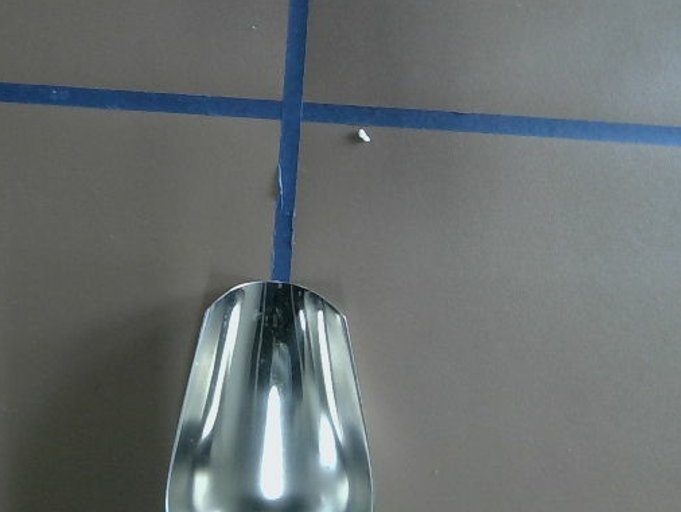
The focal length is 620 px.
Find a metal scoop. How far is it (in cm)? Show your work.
Pixel: (269, 468)
Endpoints: (181, 419), (362, 419)
Size in pixels = 362 - 181 = 181 px
Physical size ~ 9.0 cm
Depth = focal length * physical size / size in pixels = 620 * 9.0 / 181 = 30.8 cm
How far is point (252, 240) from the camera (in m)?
0.324
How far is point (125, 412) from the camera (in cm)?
32.5
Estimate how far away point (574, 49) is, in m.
0.325
